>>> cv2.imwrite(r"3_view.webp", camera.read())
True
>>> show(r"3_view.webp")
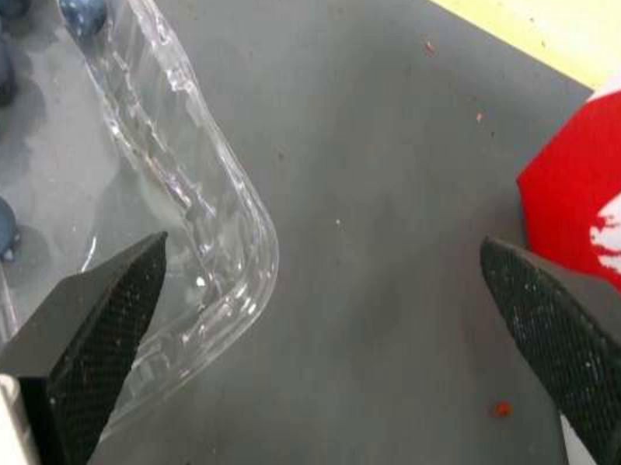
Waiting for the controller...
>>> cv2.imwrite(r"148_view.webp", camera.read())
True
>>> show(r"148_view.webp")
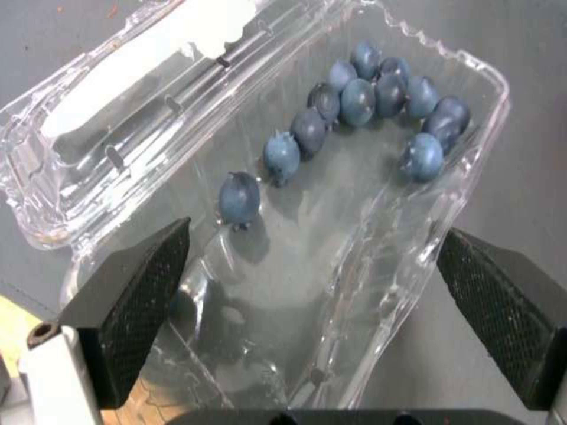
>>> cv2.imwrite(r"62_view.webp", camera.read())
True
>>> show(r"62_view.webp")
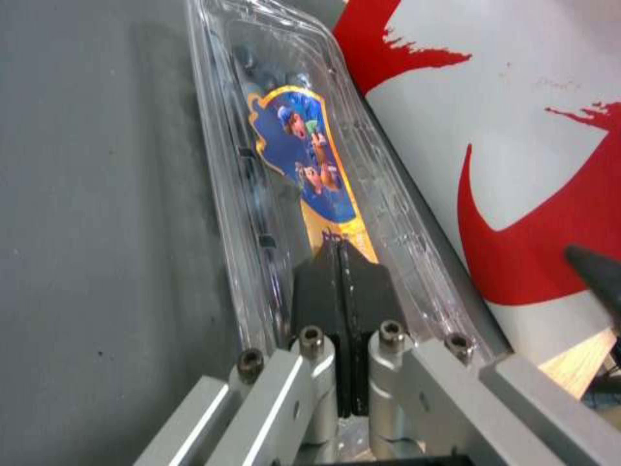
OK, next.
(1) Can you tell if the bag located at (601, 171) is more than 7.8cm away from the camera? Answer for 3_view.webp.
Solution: yep
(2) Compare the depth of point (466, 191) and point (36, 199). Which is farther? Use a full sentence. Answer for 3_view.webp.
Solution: Looking at point (466, 191) and point (36, 199), the one further back is point (466, 191).
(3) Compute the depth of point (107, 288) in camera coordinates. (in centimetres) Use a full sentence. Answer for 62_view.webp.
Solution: From where the picture was taken, point (107, 288) is about 11cm away.
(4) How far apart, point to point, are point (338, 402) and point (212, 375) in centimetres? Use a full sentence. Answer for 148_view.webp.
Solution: The vector from point (338, 402) to point (212, 375) has a length of 5cm.
